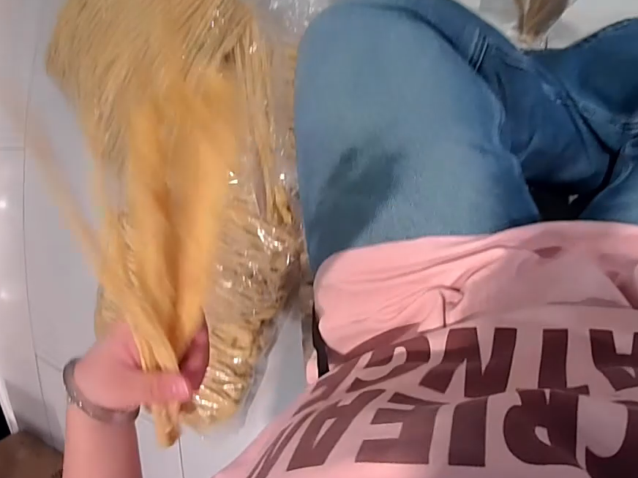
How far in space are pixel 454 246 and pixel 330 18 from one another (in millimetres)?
238

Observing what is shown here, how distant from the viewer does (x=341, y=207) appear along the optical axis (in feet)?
1.290

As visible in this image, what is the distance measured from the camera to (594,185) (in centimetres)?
47.1

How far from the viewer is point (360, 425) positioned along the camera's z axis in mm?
188

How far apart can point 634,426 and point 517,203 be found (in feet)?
0.907

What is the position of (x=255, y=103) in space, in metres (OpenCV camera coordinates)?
(-0.089, -0.187, 0.599)

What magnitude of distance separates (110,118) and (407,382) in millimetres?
646

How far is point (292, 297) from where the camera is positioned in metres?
0.726

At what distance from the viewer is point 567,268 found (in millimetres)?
317

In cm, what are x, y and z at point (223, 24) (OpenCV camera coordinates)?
(-14.4, -31.4, 59.8)

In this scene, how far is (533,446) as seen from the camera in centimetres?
14.4

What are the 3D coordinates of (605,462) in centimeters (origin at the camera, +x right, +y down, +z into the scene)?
(11.1, 8.7, 13.4)

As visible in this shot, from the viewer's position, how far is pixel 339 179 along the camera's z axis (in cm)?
39.0

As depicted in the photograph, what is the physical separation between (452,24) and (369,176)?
0.163m

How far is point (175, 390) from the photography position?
0.243 meters

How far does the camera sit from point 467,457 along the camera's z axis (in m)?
0.148
